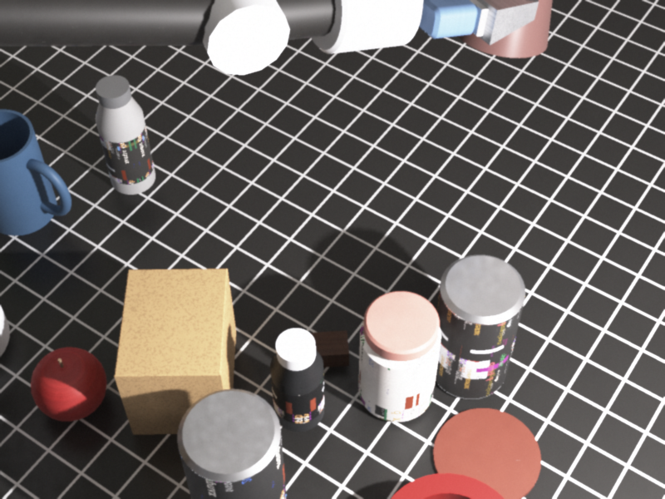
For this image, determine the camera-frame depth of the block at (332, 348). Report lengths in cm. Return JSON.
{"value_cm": 91.0}
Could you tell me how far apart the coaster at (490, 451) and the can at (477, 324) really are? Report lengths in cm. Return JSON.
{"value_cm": 12.4}
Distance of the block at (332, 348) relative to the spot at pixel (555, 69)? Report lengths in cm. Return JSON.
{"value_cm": 43.5}
